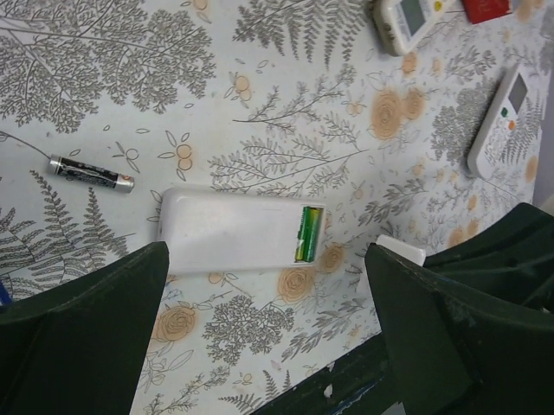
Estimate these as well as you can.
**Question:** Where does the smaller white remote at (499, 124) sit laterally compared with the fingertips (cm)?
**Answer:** right by 26.9 cm

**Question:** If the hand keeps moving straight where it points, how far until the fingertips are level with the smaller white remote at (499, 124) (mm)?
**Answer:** roughly 250 mm

